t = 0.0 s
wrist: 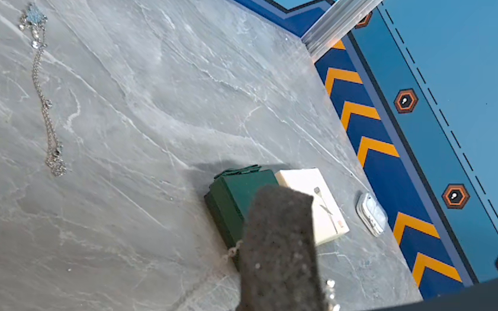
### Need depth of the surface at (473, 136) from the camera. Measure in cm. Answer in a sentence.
It's 69.5 centimeters away.

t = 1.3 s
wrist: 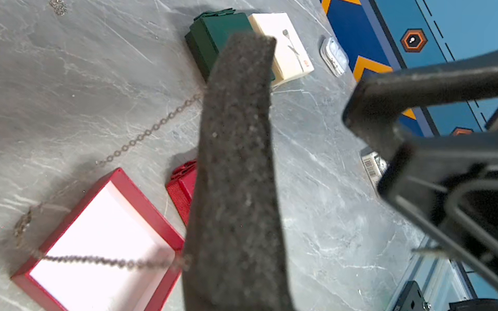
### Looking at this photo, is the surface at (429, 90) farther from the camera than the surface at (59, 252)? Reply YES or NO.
NO.

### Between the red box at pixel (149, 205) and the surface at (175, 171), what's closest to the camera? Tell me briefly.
Should be the red box at pixel (149, 205).

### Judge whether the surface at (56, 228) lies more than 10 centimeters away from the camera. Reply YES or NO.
YES.

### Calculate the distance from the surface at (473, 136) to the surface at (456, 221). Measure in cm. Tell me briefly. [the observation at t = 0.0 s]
Estimated: 14.5 centimeters.

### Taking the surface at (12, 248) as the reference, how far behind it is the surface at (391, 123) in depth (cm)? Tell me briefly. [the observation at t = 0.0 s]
Around 53.6 centimeters deeper.

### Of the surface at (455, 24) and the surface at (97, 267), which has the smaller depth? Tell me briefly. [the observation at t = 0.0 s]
Going with the surface at (97, 267).

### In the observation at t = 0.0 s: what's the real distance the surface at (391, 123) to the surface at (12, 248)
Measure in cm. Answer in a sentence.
The distance is about 69.6 centimeters.

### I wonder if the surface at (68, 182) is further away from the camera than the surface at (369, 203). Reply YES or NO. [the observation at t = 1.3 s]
NO.

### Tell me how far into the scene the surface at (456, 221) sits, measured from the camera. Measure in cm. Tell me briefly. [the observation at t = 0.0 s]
About 69.1 centimeters.

